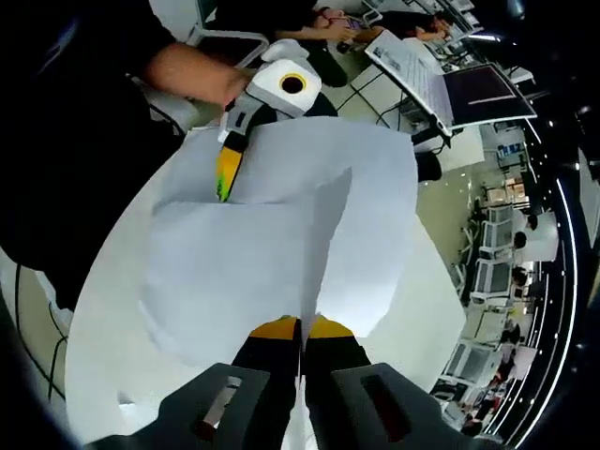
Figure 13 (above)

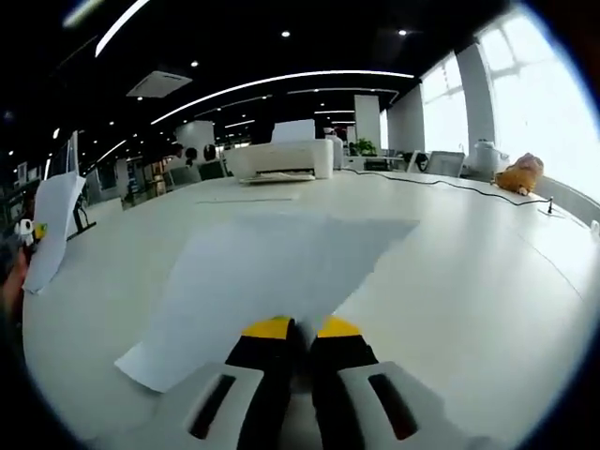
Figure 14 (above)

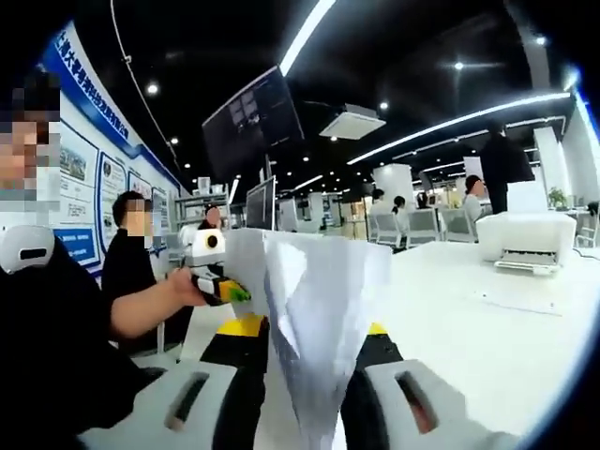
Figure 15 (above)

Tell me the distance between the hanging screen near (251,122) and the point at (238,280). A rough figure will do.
71 cm

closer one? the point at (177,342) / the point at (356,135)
the point at (177,342)

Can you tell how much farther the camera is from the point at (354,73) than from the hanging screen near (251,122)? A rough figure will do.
128 cm

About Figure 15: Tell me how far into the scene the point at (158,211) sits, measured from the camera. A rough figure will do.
304 cm

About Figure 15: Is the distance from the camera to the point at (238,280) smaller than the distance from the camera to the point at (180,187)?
yes

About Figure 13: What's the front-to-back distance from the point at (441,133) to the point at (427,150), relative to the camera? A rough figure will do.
113 cm

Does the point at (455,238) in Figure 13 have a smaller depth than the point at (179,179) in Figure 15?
yes

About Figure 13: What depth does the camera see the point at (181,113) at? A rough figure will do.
31 cm

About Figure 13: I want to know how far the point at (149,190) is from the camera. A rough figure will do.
21 cm

